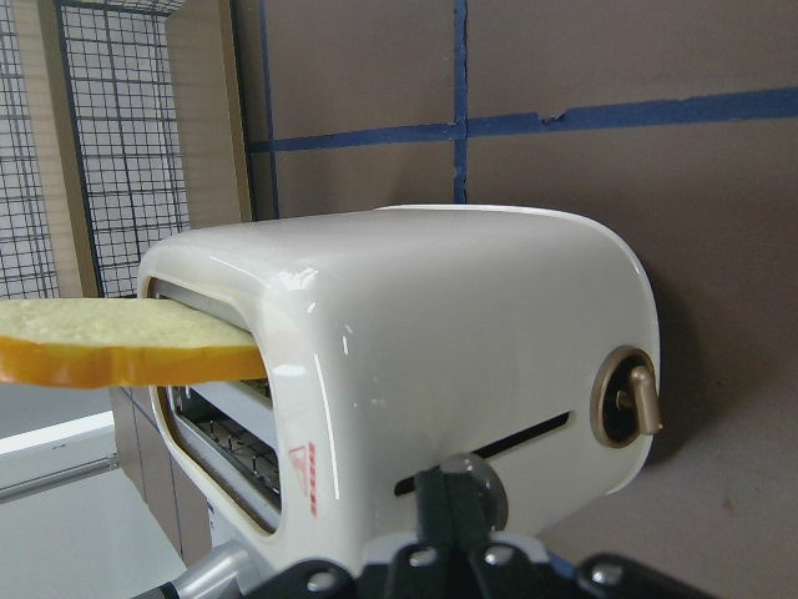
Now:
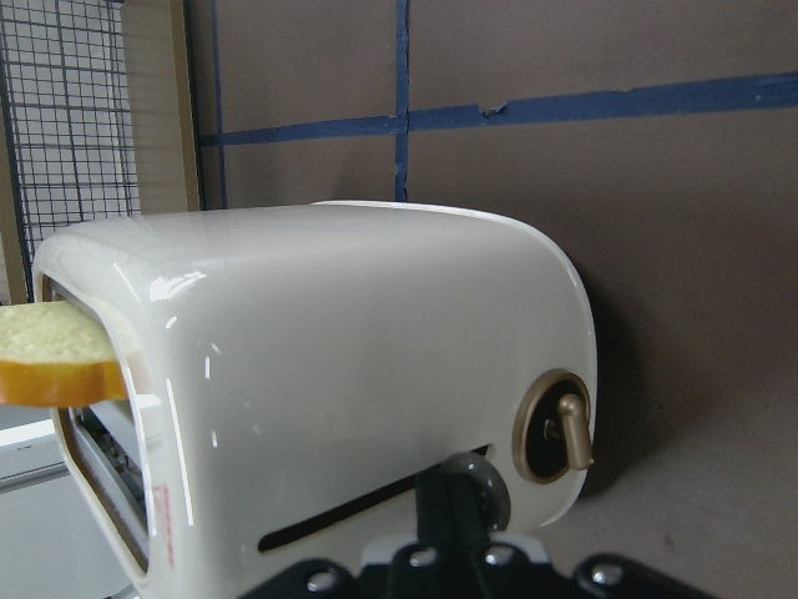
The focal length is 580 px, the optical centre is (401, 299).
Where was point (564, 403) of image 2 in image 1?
[635, 375]
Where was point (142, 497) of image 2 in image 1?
[250, 470]
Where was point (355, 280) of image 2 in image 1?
[457, 270]
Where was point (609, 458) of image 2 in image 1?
[672, 427]
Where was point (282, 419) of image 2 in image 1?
[410, 388]
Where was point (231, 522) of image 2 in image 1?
[372, 474]
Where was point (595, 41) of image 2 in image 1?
[652, 53]
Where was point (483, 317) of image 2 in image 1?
[563, 302]
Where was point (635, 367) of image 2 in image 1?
[693, 347]
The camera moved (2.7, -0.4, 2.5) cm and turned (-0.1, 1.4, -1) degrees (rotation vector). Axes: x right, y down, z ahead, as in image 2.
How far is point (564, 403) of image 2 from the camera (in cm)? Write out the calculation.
Match in image 1: (635, 375)
Lens distortion: small
With the camera's turn undone = (635, 375) rotated by (0.1, -1.4, 1) degrees = (617, 377)
Parallax in x = 617 - 564 = 53 px
Pixels from centre = 617 - 401 = 216 px
Depth = (focal length × move right - pixels from centre × move ahead) / parallax = (580 × 2.7 - 216 × 2.5) / 53 = (1566 - 540) / 53 = 1026 / 53 = 19.4 cm
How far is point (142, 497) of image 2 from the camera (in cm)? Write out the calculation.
Match in image 1: (250, 470)
Lens distortion: small
With the camera's turn undone = (250, 470) rotated by (0.1, -1.4, 1) degrees = (232, 467)
Parallax in x = 232 - 142 = 90 px
Pixels from centre = 232 - 401 = -169 px
Depth = (focal length × move right - pixels from centre × move ahead) / parallax = (580 × 2.7 - (-169) × 2.5) / 90 = (1566 - (-422.5)) / 90 = 1988.5 / 90 = 22.1 cm
